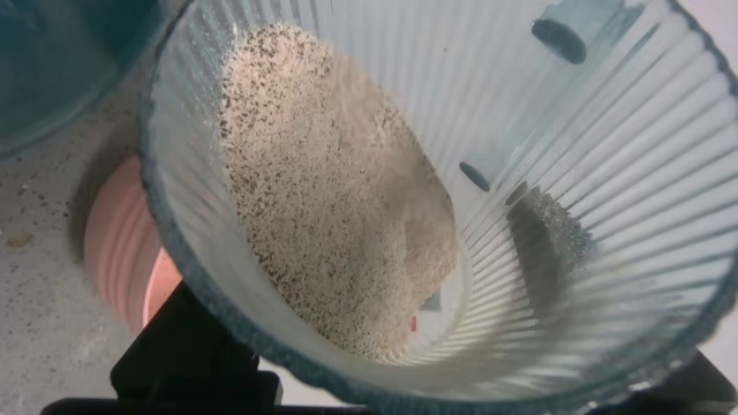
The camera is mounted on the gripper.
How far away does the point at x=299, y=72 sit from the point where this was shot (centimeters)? It's 12.4 centimeters away.
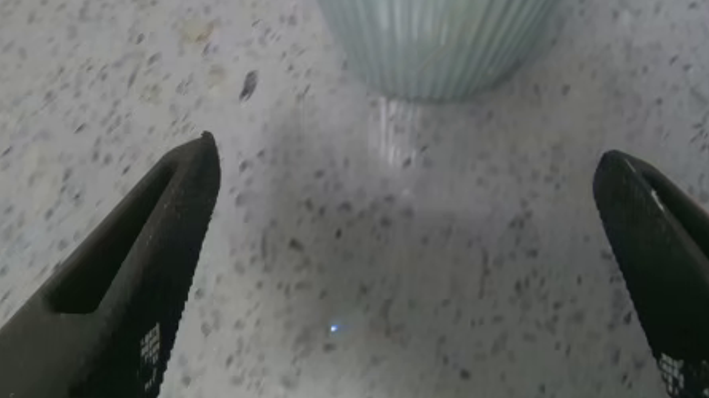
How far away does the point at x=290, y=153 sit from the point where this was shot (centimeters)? It's 17.3 centimeters away.
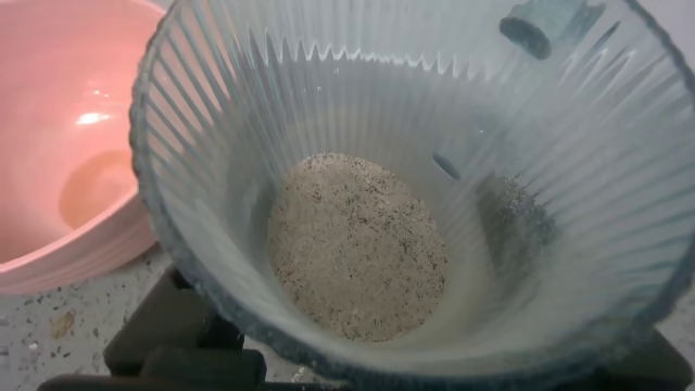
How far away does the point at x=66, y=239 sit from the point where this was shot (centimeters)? It's 10.7 centimeters away.
